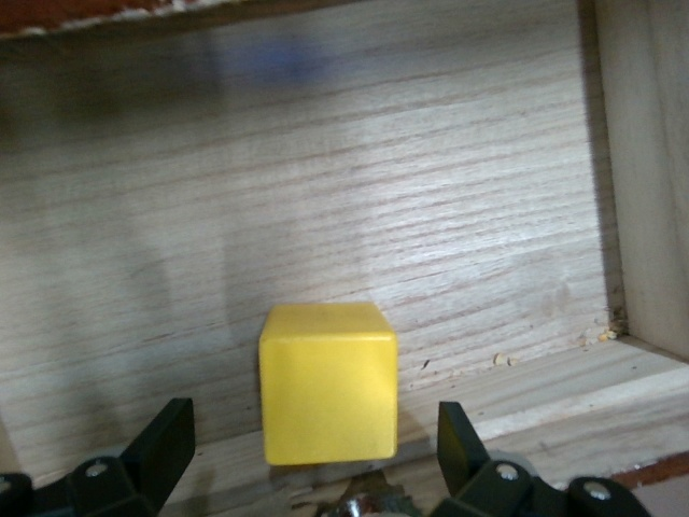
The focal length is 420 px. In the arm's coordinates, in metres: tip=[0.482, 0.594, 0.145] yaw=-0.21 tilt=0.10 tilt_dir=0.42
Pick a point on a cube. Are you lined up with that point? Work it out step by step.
Cube: pixel (328, 383)
Spot straight below the gripper: (319, 411)
Gap right in the picture ≈ 0.004 m
Gap up in the picture ≈ 0.017 m
Picture right, in the arm's axes = (cos(yaw), sin(yaw)) = (cos(-0.21), sin(-0.21)) = (0.978, -0.208)
Picture up, in the arm's axes = (-sin(yaw), cos(yaw)) = (0.208, 0.978)
Move = gap right × picture right + gap up × picture up = 0.004 × (0.978, -0.208) + 0.017 × (0.208, 0.978) = (0.007, 0.016) m
Goal = tip + move = (0.482, 0.594) + (0.007, 0.016) = (0.489, 0.610) m
Distance to move = √(0.007² + 0.016²) = 0.017 m
Lined up (within 0.02 m)? 0.017 < 0.02, so yes
